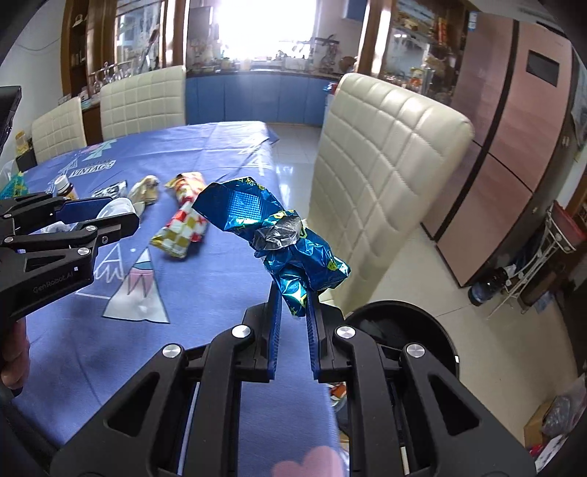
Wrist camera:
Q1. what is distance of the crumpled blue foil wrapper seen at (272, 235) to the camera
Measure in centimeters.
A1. 10.1 cm

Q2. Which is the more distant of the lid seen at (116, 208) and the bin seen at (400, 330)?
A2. The bin

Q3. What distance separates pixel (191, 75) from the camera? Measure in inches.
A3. 88.7 in

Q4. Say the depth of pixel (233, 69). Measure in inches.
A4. 97.3 in

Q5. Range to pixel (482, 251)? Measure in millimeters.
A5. 973 mm

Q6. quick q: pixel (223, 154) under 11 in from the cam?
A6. No

